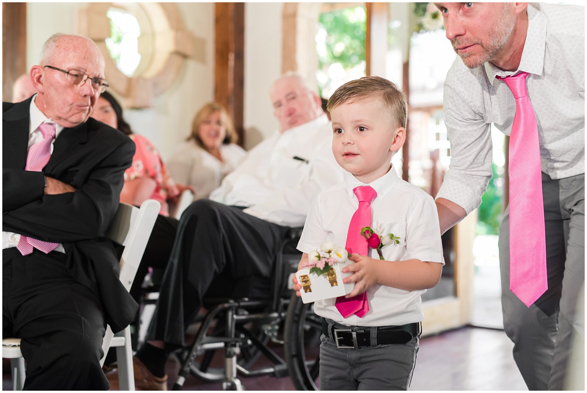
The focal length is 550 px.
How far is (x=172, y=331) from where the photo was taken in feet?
7.17

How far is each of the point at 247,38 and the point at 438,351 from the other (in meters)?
2.79

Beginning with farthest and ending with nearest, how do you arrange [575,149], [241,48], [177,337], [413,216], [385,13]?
[241,48] > [385,13] > [177,337] > [575,149] > [413,216]

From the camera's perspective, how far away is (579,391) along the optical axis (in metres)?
1.38

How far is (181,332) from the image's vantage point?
7.18 feet

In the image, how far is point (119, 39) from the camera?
3996 mm

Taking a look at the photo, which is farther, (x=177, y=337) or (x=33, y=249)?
(x=177, y=337)

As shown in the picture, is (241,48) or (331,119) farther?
(241,48)

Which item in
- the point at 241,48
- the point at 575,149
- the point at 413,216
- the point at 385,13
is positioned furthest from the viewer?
the point at 241,48

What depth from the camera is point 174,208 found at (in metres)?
3.26

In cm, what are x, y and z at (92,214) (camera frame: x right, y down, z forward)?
(-63, 6, 174)

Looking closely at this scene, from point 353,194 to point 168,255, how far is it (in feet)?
4.42

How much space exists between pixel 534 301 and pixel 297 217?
48.1 inches

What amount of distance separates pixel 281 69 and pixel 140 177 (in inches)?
67.0

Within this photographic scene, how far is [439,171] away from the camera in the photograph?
3867mm

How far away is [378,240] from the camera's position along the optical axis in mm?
1255

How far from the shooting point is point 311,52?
4.27 metres

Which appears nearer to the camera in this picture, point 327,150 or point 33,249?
point 33,249

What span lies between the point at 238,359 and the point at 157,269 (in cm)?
87

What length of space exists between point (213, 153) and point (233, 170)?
0.20 m

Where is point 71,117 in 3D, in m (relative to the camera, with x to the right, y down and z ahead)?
(-0.73, -0.26, 1.83)

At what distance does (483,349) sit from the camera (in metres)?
3.42

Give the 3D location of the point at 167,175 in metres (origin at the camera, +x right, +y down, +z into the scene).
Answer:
(-0.73, -0.12, 3.23)
